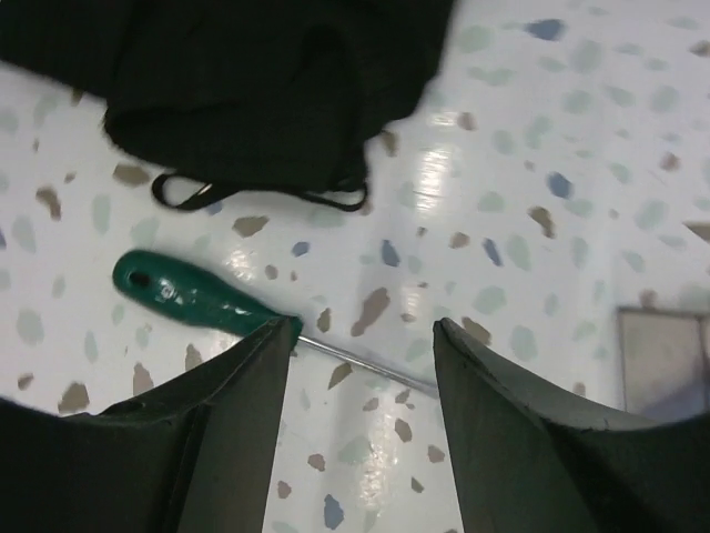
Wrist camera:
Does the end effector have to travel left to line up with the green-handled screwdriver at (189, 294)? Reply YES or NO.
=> YES.
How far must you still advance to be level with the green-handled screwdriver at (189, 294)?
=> The axial distance from the jaws to the green-handled screwdriver at (189, 294) is 0.047 m.
